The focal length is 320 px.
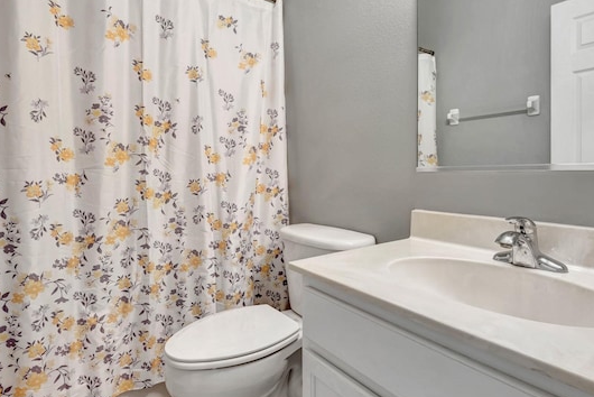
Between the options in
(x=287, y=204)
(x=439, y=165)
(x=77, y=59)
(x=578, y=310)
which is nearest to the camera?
(x=578, y=310)

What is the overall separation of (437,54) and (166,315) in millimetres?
1461

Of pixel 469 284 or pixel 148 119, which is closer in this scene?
pixel 469 284

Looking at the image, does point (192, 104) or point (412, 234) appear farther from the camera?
point (192, 104)

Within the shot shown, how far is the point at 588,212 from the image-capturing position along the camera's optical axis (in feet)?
2.38

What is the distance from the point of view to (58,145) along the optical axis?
1.22 metres

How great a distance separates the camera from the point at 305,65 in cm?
159

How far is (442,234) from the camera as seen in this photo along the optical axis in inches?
39.2

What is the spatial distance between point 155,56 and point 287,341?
1237 millimetres

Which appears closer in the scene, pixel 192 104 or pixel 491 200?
pixel 491 200

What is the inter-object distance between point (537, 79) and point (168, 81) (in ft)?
4.31

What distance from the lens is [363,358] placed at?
630 mm

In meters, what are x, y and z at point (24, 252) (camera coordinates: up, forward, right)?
(-0.19, 1.15, -0.94)

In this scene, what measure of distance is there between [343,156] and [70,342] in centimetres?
128

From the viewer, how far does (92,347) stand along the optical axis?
1.27 m

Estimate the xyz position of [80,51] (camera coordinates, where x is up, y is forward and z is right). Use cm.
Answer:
(55, 126, -80)

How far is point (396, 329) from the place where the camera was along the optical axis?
0.57 meters

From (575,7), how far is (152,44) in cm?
140

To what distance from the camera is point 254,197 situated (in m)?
1.63

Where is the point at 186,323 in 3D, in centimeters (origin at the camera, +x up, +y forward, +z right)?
(-56, 145, -49)

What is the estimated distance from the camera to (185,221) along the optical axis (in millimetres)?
1451

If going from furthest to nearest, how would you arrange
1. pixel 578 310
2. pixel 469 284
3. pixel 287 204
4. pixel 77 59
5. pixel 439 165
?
pixel 287 204 > pixel 77 59 > pixel 439 165 > pixel 469 284 > pixel 578 310

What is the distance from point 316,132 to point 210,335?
0.97m
